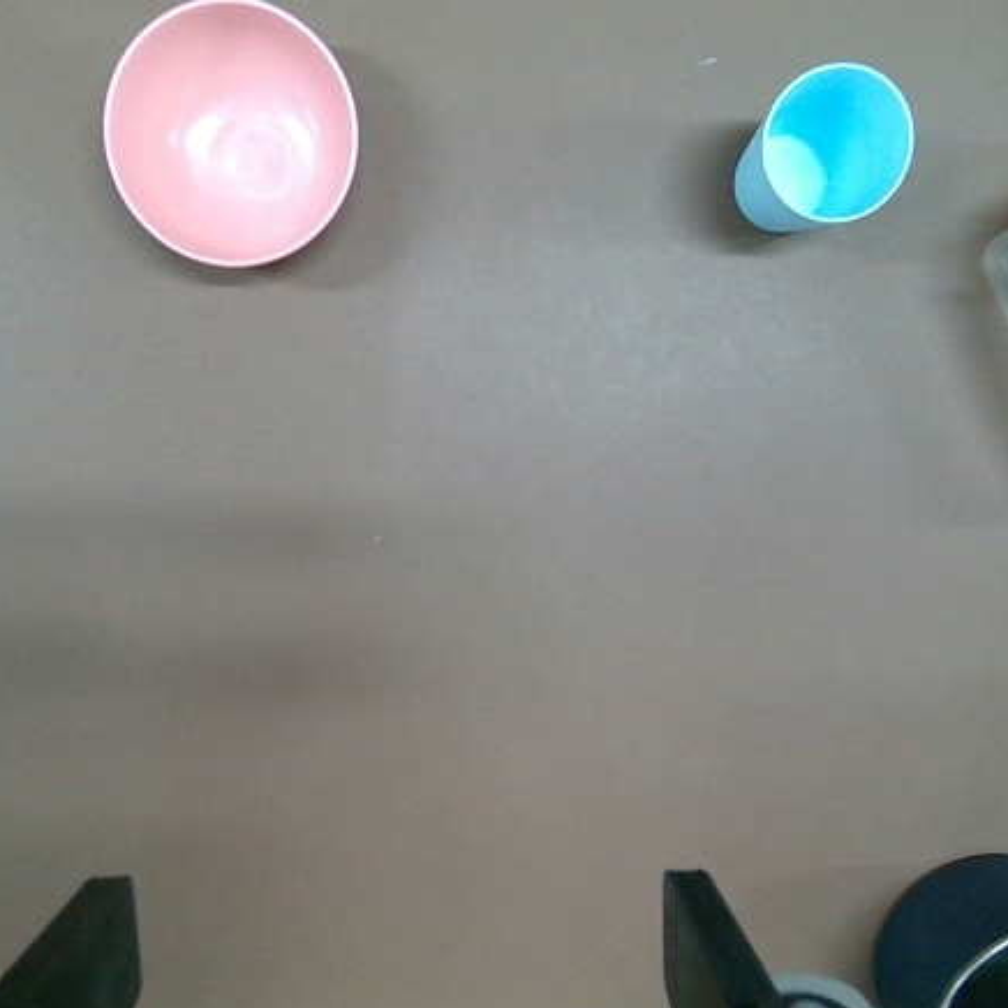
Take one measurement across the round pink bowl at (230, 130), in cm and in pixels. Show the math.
True size ≈ 13.4 cm
Opposite edges: (105, 134), (357, 134)
Size in the image = 357 - 105 = 252 px
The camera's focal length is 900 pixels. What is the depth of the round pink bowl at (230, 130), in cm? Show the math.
Depth = focal length · true size / size in the image = 900 · 13.4 / 252 = 47.9 cm
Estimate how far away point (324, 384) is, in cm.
54.9
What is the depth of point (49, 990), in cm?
11.8
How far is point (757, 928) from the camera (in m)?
0.610
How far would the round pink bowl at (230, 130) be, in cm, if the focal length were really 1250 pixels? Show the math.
Depth = focal length · true size / size in the image = 1250 · 13.4 / 252 = 66.5 cm
